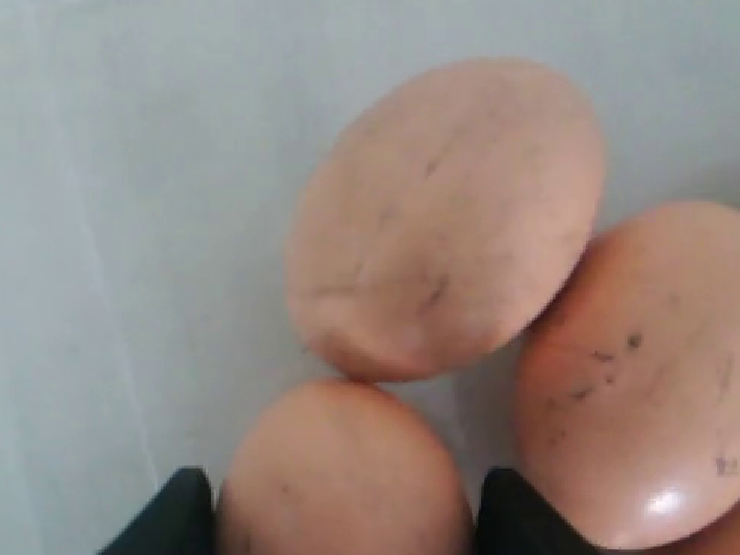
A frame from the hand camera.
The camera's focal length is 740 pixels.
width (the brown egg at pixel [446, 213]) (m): 0.038
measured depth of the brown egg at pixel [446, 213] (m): 0.096
